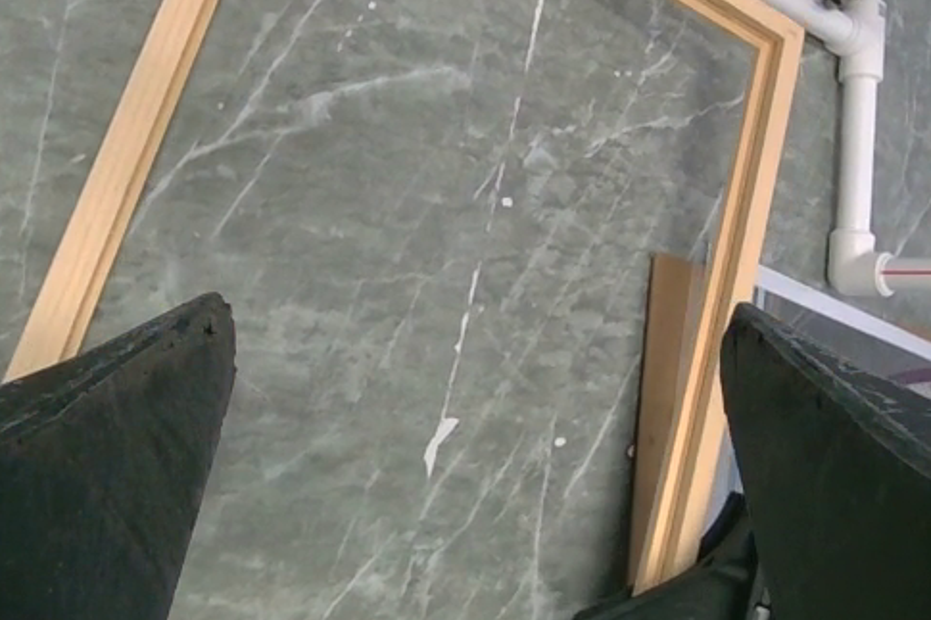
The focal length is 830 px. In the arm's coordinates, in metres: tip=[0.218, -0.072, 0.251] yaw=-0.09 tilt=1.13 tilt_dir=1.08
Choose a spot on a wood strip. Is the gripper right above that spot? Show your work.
Wood strip: pixel (68, 296)
Where the gripper would land: (116, 300)
Gap right in the image ≈ -0.019 m
Gap up in the image ≈ 0.001 m
Image right, in the arm's axes = (cos(yaw), sin(yaw)) = (cos(-0.09), sin(-0.09)) = (0.996, -0.090)
Image up, in the arm's axes = (-sin(yaw), cos(yaw)) = (0.090, 0.996)
Move = gap right · image right + gap up · image up = -0.019 · (0.996, -0.090) + 0.001 · (0.090, 0.996) = (-0.019, 0.003) m
Goal = tip + move = (0.218, -0.072) + (-0.019, 0.003) = (0.199, -0.069) m
Distance to move = √((-0.019)² + 0.003²) = 0.019 m
Lined up (within 0.02 m)? 0.019 < 0.02, so yes
